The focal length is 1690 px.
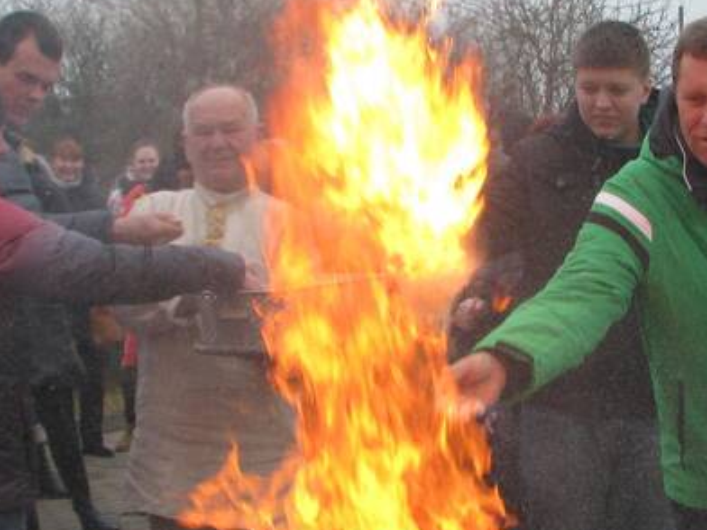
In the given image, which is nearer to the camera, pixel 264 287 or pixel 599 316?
pixel 599 316

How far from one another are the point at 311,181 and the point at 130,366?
5.37 meters

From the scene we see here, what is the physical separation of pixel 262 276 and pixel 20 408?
1.01 metres

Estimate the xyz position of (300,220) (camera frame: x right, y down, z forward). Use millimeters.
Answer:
(-179, -148, 5717)

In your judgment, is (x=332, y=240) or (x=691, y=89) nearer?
(x=691, y=89)

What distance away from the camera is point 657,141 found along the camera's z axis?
4.53 meters

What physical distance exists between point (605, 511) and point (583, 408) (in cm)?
36

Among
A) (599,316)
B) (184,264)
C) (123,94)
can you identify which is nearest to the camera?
(599,316)

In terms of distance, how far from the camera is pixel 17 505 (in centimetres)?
491

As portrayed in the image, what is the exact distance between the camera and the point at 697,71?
4.39m

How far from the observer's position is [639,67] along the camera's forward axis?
216 inches

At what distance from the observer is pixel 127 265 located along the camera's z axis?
4844mm

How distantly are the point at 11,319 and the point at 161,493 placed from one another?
38.1 inches

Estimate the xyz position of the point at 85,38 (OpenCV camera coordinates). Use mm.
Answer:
(-4180, -3529, 26687)

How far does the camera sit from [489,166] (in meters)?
5.79

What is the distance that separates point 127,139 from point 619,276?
1763cm

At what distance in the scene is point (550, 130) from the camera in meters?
5.66

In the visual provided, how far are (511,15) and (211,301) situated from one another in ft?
46.5

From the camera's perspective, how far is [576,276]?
425 cm

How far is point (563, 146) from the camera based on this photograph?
560cm

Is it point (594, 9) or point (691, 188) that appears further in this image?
point (594, 9)

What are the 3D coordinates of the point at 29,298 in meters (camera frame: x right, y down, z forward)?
(-0.96, 0.10, 5.02)

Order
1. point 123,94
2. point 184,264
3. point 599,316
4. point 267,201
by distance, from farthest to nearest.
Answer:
point 123,94, point 267,201, point 184,264, point 599,316
